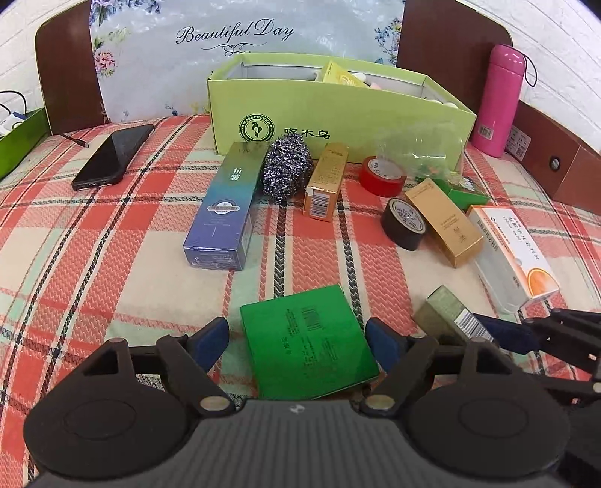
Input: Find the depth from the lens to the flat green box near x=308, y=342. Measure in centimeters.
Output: 13.0 centimetres
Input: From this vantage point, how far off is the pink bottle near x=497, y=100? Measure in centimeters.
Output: 29.9 centimetres
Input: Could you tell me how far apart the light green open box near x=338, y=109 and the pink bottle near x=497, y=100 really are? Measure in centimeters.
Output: 29.8 centimetres
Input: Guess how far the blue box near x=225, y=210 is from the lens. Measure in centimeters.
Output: 19.6 centimetres
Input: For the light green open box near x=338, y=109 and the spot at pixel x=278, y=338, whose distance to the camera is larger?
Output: The light green open box near x=338, y=109
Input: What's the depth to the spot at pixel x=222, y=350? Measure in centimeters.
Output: 12.8 centimetres
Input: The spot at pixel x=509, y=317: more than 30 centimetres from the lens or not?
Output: No
